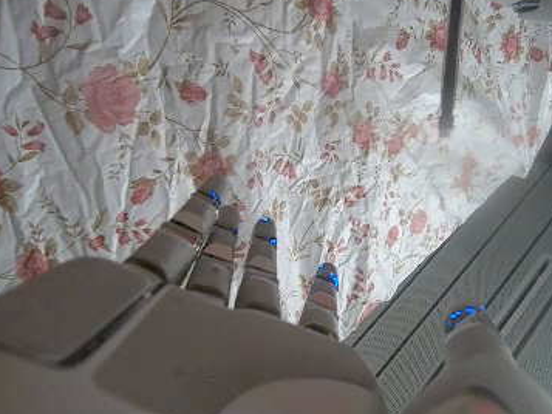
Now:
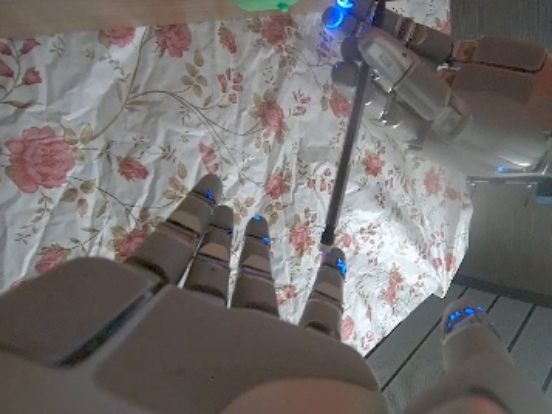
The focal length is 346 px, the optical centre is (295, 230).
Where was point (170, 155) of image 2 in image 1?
[224, 70]
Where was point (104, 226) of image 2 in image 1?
[178, 154]
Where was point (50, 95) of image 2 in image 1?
[102, 30]
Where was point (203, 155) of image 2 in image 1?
[255, 64]
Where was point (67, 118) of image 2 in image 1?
[123, 51]
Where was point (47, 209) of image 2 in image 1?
[127, 145]
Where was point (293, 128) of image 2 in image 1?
[344, 12]
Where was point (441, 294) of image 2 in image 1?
[523, 174]
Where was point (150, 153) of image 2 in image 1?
[205, 72]
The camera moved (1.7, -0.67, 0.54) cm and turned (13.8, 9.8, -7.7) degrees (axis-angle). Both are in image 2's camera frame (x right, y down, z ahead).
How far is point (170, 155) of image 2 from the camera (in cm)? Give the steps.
Same point in image 1: (224, 70)
Lens distortion: small, but non-square pixels can throw off triangulation
Depth by eye ≈ 57.9 cm
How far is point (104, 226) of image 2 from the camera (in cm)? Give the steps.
Same point in image 1: (178, 154)
Lens distortion: small, but non-square pixels can throw off triangulation
Depth by eye ≈ 53.9 cm
